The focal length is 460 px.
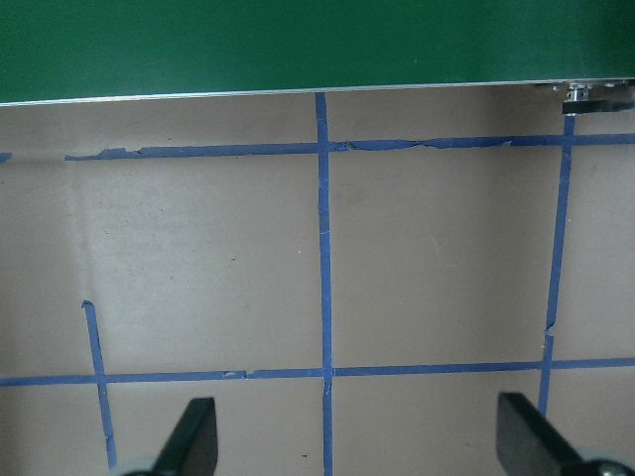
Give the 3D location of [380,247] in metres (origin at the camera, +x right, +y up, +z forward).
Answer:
(0.062, -0.010, 0.470)

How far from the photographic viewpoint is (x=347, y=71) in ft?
1.189

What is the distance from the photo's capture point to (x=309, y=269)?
0.475 meters

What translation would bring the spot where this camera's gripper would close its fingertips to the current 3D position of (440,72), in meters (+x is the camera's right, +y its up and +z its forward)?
(0.083, 0.188, 0.203)

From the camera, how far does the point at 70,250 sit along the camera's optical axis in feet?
1.530

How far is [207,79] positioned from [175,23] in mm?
48

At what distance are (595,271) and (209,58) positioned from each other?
429mm

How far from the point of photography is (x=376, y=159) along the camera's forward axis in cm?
45.0

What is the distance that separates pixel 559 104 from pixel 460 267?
0.182 metres

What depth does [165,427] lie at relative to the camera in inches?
20.25

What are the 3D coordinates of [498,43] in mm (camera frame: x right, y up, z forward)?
(140, 153, 360)

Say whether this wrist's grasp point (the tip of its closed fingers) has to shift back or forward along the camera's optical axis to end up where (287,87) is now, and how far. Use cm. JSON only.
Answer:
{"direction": "forward", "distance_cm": 20.3}

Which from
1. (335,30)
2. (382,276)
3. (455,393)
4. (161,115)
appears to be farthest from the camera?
(455,393)

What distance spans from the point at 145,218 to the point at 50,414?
0.253m

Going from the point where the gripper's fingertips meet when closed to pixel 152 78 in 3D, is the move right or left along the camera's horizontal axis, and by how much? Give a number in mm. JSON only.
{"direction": "left", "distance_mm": 143}

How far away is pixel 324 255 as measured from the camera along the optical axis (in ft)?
1.547

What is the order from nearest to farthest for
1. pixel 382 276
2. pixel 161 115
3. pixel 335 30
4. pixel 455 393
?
1. pixel 335 30
2. pixel 161 115
3. pixel 382 276
4. pixel 455 393

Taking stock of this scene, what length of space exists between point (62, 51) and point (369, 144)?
0.270m

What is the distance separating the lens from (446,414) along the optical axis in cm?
51.4

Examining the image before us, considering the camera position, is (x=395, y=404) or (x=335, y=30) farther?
(x=395, y=404)

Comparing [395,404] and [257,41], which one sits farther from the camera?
[395,404]

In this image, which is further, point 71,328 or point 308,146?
point 71,328

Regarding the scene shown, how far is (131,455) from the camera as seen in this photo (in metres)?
0.522

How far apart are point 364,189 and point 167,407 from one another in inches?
12.61

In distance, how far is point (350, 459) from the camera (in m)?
0.526

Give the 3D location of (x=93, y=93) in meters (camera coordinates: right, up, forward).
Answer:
(-0.179, 0.114, 0.364)

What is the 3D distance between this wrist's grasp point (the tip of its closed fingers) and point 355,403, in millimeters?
373
